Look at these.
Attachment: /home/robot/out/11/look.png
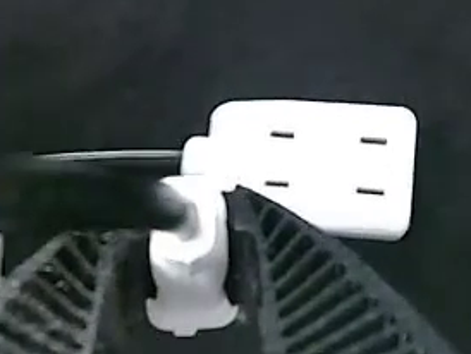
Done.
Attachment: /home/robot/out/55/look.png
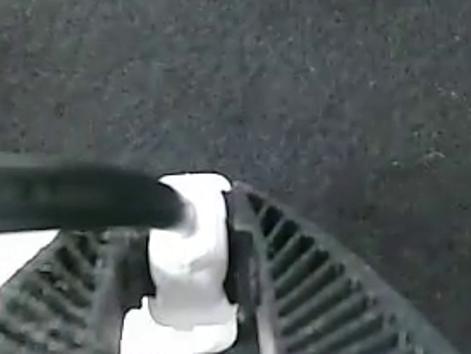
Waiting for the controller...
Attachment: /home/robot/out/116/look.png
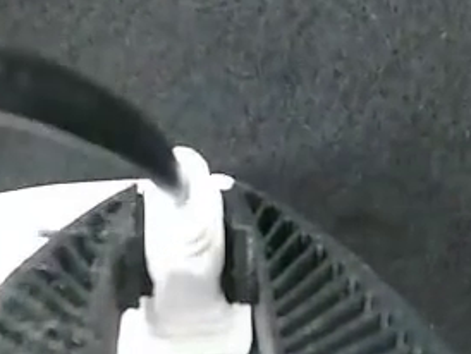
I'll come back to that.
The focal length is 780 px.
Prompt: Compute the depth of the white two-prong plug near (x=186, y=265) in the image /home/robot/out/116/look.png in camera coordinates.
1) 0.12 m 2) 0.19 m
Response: 1

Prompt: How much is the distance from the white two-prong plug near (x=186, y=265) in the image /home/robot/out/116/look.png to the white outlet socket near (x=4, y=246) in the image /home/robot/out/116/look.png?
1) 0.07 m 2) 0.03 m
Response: 2

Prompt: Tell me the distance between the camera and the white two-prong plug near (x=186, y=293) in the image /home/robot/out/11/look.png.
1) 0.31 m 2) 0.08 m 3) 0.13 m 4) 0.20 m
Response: 3

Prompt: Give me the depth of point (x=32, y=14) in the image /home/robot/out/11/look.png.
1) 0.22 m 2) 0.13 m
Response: 1

